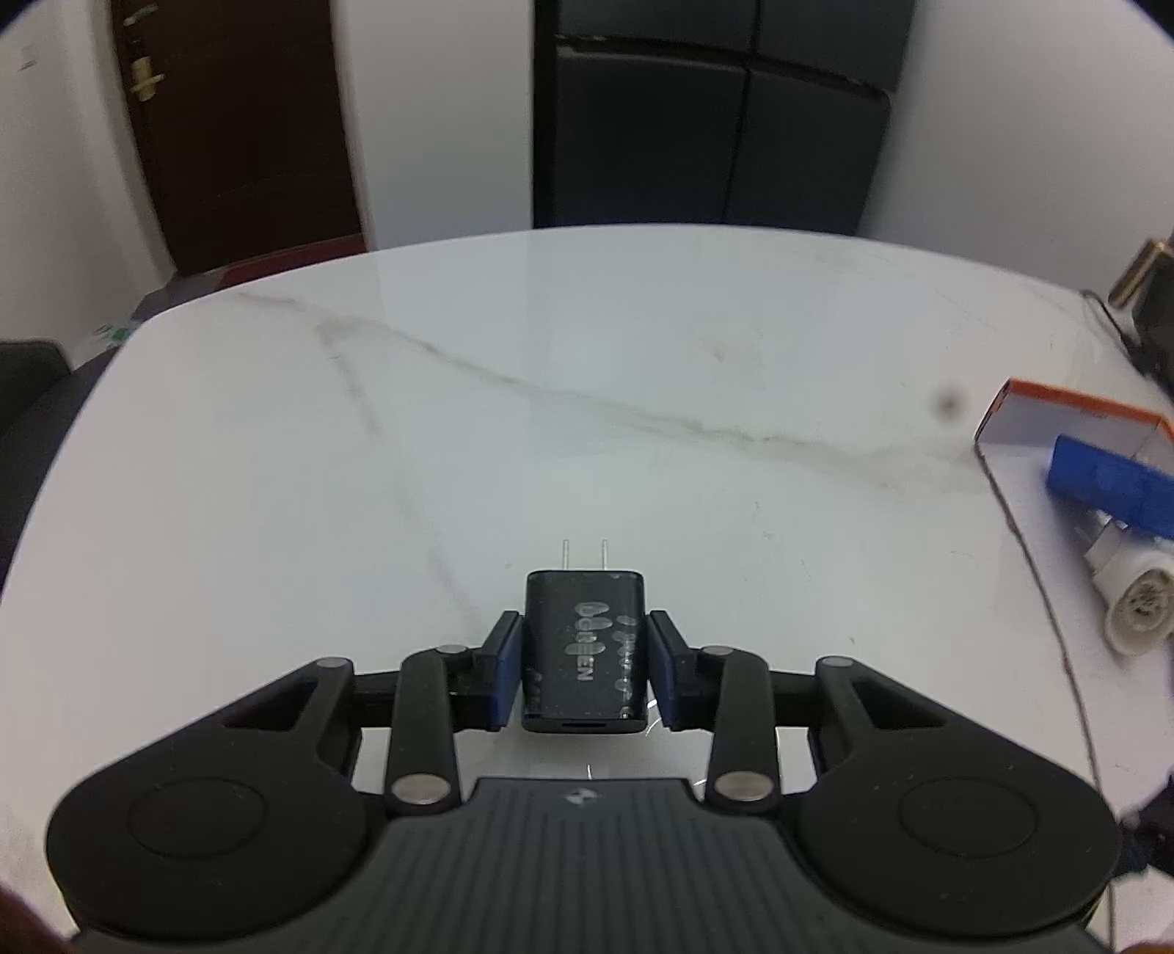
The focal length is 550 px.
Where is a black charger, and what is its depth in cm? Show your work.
Location: (585, 643)
Endpoints: (584, 570), (584, 732)
Apparent size = 732 − 570 = 162 px
True size ≈ 4.4 cm
Distance from the camera = focal length × true size ÷ apparent size = 550 × 4.4 ÷ 162 = 14.9 cm
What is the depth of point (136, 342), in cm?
29.3
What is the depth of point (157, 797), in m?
0.05
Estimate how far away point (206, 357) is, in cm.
28.0
